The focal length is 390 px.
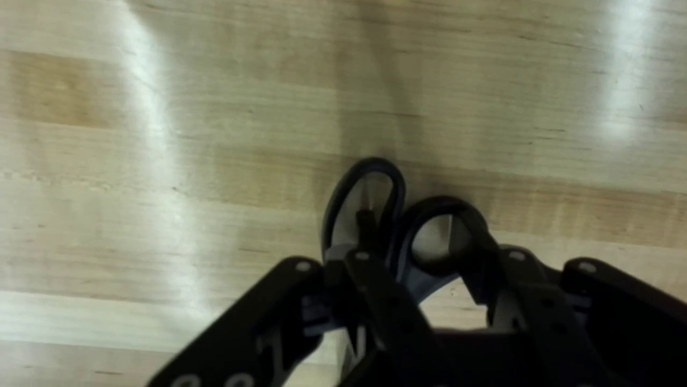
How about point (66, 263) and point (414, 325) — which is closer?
point (414, 325)

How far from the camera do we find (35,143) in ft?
0.52

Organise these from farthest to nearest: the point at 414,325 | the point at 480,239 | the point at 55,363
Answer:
the point at 55,363 → the point at 480,239 → the point at 414,325

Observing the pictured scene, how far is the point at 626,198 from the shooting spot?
172 millimetres

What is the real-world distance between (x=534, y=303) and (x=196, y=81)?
0.450 ft

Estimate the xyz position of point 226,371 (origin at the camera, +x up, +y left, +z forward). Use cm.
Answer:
(-3.6, 2.4, 8.0)

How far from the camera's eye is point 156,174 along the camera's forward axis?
0.16 metres

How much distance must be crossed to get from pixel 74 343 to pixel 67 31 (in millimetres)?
138

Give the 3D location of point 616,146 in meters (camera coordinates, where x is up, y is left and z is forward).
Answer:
(0.020, -0.114, 0.165)

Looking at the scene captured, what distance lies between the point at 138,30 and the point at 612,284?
0.18 meters

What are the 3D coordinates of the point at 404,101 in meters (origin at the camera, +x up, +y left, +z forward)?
(0.037, -0.024, 0.157)

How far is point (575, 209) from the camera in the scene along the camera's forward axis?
0.17m

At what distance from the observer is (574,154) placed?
0.17 metres

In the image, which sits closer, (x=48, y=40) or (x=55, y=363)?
(x=48, y=40)

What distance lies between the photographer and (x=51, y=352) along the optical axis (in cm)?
18.7

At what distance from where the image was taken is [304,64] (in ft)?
0.50

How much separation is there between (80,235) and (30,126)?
4.8 cm

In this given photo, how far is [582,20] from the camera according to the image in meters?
0.15

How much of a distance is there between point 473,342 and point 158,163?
0.14 metres

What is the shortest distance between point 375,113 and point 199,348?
107 millimetres

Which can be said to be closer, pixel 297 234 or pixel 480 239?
pixel 480 239

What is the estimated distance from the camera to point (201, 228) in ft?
0.56

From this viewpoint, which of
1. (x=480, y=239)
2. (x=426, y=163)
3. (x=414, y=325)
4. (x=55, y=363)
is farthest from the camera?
(x=55, y=363)
